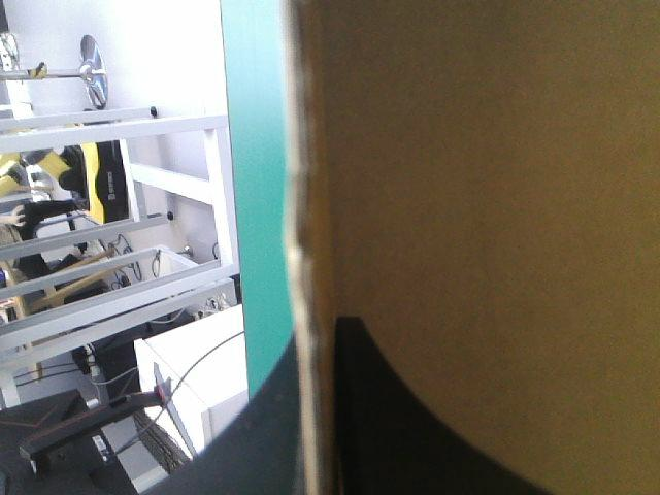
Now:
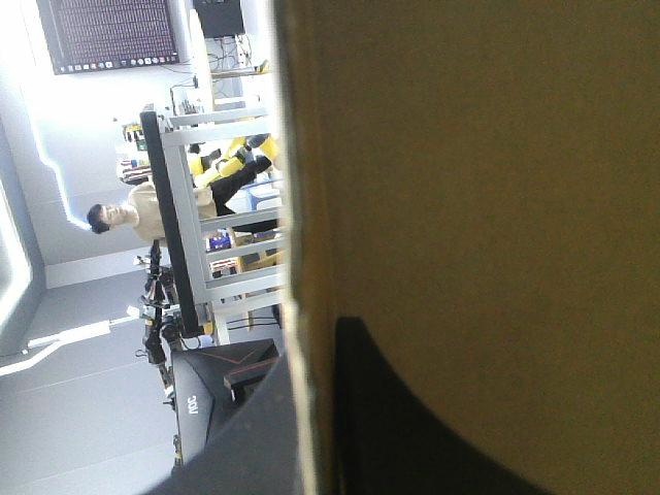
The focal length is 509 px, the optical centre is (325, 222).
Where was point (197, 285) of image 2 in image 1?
out of view
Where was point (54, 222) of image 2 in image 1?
out of view
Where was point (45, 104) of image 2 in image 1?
out of view
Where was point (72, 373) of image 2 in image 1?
out of view
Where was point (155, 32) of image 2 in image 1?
out of view
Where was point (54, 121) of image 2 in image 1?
out of view
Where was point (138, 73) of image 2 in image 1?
out of view
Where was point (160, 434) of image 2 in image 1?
out of view
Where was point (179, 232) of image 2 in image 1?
out of view
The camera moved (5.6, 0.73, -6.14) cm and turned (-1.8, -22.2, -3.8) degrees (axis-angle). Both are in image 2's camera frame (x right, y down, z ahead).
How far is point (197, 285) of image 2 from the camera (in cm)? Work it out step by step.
In image 1: out of view, so can't triangulate
Depth ≈ 141.5 cm
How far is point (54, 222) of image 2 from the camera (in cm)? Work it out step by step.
In image 1: out of view, so can't triangulate
Depth ≈ 464.5 cm
